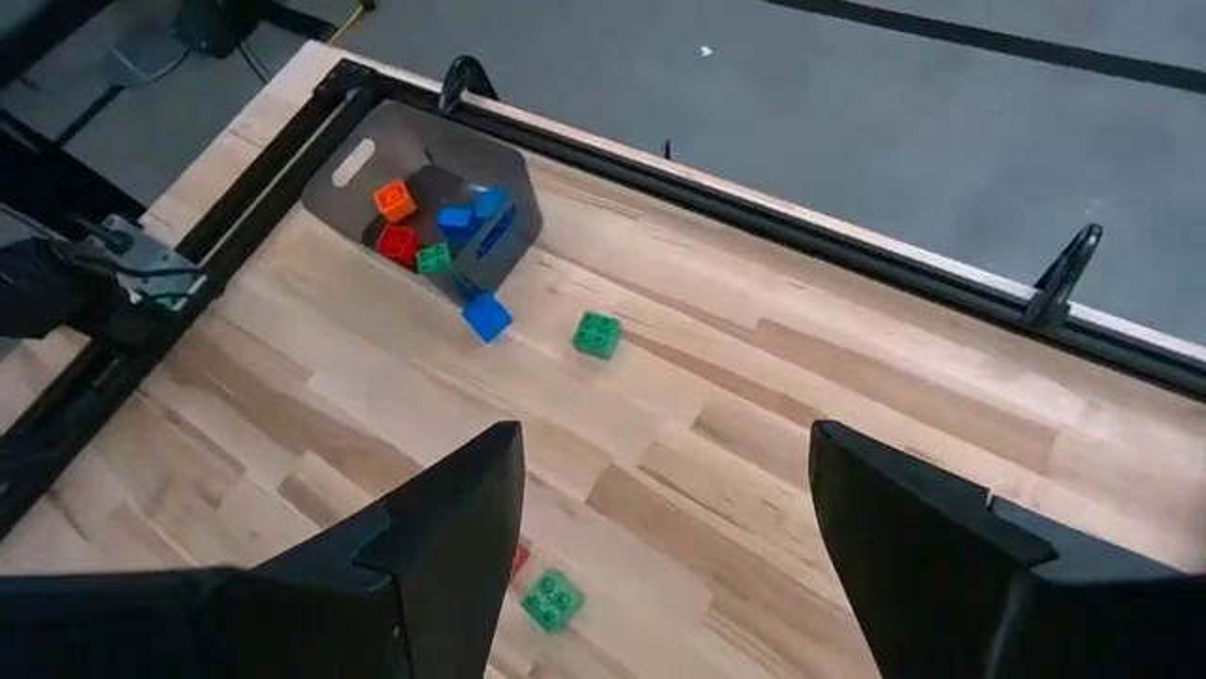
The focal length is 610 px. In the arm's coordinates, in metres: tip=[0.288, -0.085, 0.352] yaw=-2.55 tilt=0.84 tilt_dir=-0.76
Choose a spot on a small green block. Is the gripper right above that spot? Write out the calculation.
Small green block: pixel (596, 338)
Spot straight below the gripper: (749, 588)
Error right in the image ~ -0.108 m
Error up in the image ~ 0.194 m
Image right, in the arm's axes = (cos(yaw), sin(yaw)) = (cos(-2.55), sin(-2.55)) = (-0.830, -0.558)
Image up, in the arm's axes = (-sin(yaw), cos(yaw)) = (0.558, -0.830)
Move = error right * image right + error up * image up = -0.108 * (-0.830, -0.558) + 0.194 * (0.558, -0.830) = (0.198, -0.101) m
Target = tip + move = (0.288, -0.085) + (0.198, -0.101) = (0.486, -0.186) m
Distance to move = sqrt(0.198**2 + (-0.101)**2) = 0.222 m
Lined up (within 0.02 m)? 0.222 >= 0.02, so no
